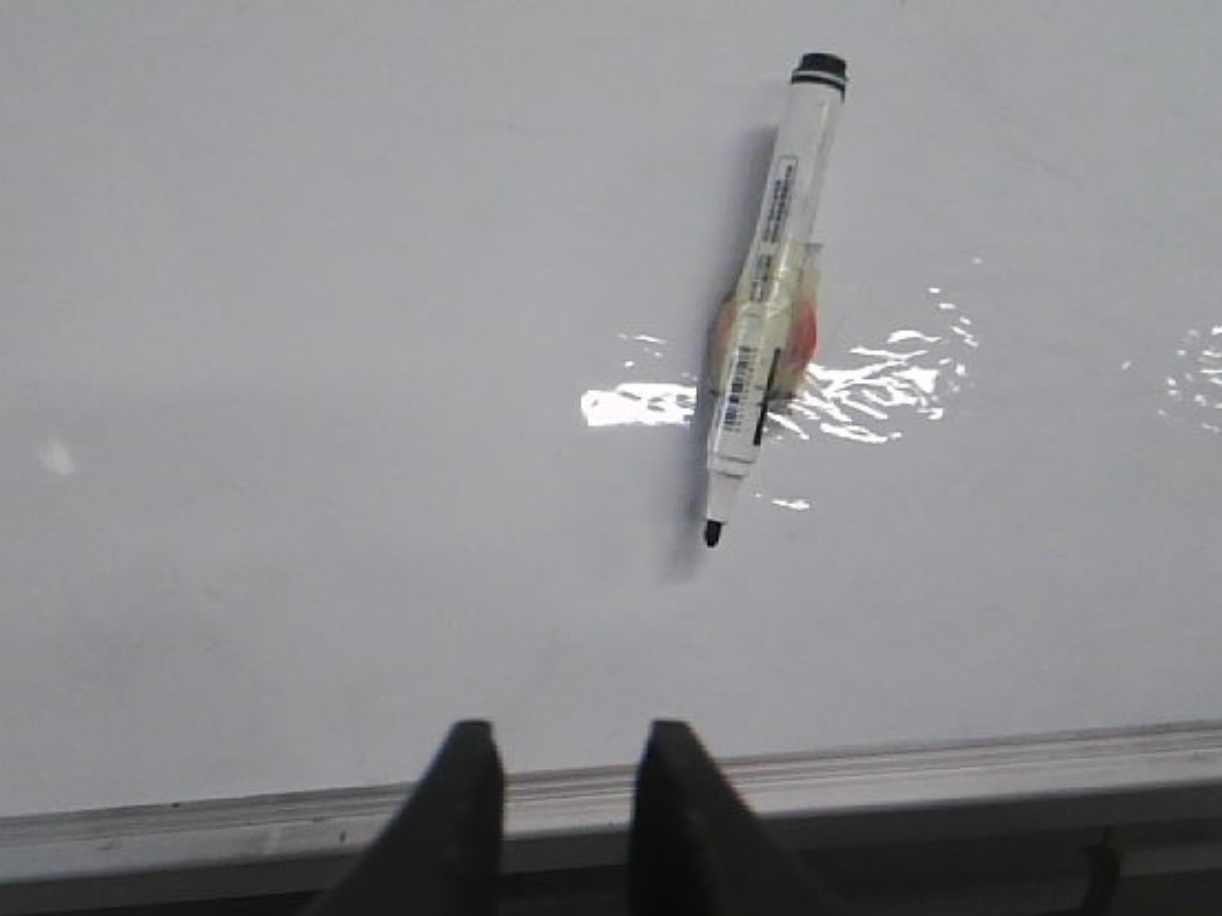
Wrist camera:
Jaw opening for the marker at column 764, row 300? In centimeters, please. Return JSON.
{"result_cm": 1.6}

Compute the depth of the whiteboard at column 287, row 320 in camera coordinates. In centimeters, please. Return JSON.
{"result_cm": 31.3}

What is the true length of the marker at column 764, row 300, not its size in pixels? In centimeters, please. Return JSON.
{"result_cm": 13.5}

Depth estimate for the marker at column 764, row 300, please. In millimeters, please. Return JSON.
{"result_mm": 297}

